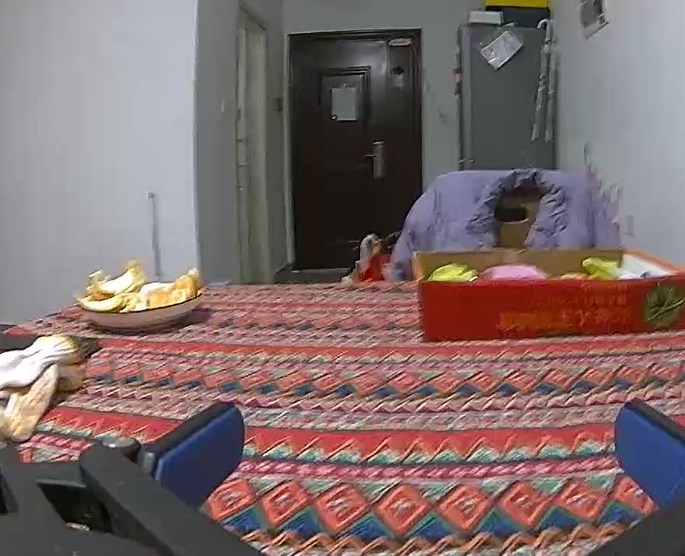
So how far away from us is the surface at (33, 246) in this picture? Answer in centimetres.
About 316.3 cm from the camera.
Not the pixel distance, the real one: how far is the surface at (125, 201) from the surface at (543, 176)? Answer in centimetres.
They're about 235.6 cm apart.
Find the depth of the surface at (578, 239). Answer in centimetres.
Roughly 144.7 cm from the viewpoint.
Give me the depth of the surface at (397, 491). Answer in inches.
Looks like 13.5 in.
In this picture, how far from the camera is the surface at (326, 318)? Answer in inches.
Around 30.0 in.
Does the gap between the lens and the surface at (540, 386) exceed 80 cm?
No.
